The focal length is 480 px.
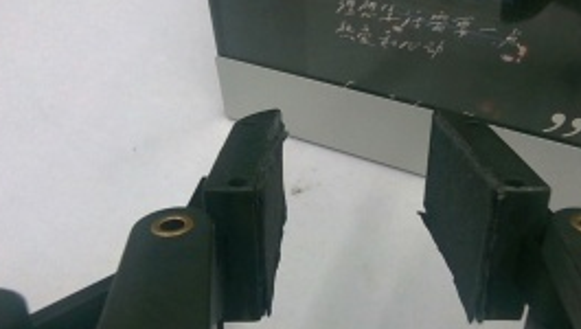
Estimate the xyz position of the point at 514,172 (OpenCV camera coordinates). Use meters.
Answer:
(0.039, 0.001, 0.080)

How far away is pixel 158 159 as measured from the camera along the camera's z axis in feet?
0.641

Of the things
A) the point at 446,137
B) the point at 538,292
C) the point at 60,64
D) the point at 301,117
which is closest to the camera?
the point at 538,292

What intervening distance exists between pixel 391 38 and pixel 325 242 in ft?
0.229

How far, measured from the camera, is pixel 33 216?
189 millimetres

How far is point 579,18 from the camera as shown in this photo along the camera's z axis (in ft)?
0.368

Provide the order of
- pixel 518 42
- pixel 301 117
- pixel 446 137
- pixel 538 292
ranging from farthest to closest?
pixel 301 117
pixel 518 42
pixel 446 137
pixel 538 292

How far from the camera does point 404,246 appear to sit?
15.6 centimetres

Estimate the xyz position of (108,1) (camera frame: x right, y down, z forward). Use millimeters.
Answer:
(-98, -88, 266)

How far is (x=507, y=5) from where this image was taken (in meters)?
0.119

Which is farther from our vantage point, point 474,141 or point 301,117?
point 301,117

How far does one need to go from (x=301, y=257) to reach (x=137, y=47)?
0.142 metres

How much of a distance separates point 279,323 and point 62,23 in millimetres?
204

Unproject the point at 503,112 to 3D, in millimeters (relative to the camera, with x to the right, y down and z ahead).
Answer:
(61, -15, 132)

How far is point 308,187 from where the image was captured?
0.576 feet

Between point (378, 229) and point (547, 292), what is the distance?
0.089 metres

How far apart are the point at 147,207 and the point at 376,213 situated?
0.085 m

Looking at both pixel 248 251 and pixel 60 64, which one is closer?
pixel 248 251

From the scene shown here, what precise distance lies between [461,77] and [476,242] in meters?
0.071

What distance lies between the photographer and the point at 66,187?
195 mm

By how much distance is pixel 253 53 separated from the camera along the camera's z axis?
172 mm

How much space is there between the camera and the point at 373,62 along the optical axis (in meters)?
0.149

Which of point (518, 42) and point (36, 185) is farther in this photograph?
point (36, 185)
